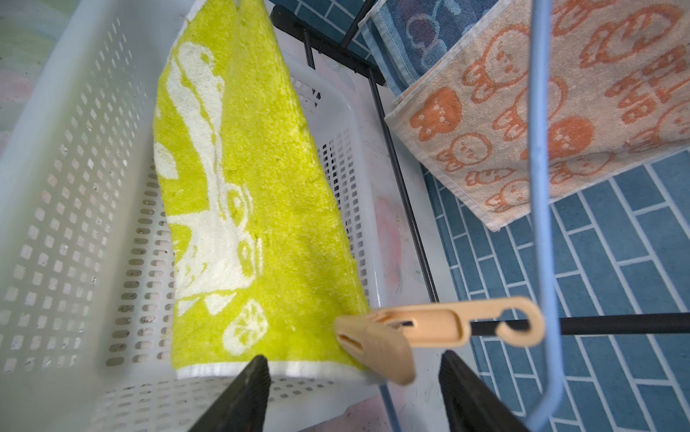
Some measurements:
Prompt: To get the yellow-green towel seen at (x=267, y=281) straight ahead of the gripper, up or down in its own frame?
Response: It's down in the gripper's frame.

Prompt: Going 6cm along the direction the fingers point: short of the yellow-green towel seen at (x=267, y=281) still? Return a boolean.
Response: True

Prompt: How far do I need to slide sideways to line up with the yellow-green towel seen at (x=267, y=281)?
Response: Estimate: 6.2cm left.

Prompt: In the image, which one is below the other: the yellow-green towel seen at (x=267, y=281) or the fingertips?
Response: The fingertips appear below the yellow-green towel seen at (x=267, y=281) in the image.

